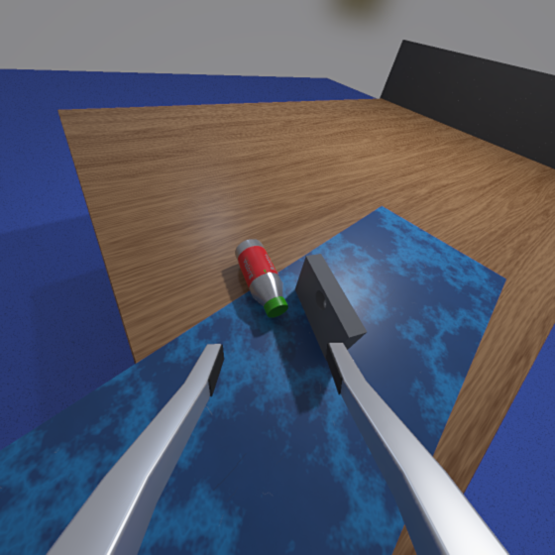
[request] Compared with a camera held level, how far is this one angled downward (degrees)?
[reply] 51 deg
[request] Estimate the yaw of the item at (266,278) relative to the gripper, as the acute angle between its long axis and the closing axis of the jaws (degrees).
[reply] 67 deg
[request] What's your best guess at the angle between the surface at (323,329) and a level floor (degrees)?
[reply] 90 deg
